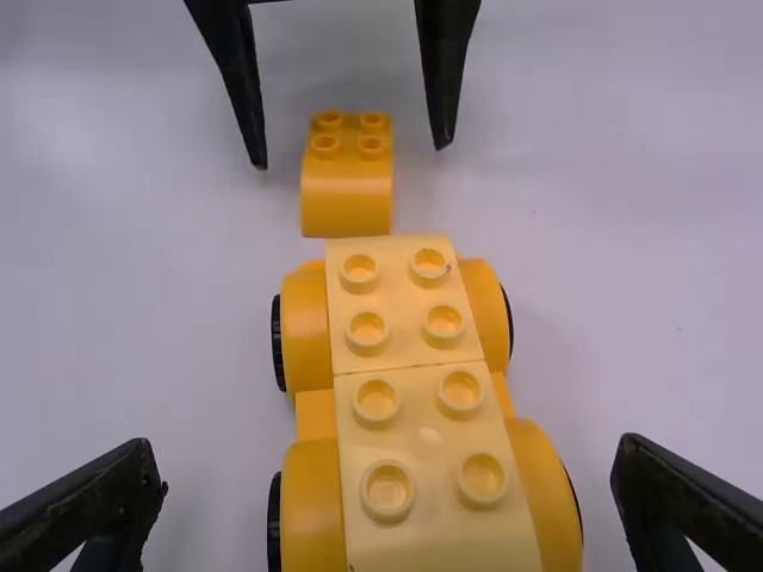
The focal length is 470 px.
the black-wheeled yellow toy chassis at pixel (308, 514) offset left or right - 0.014 m left
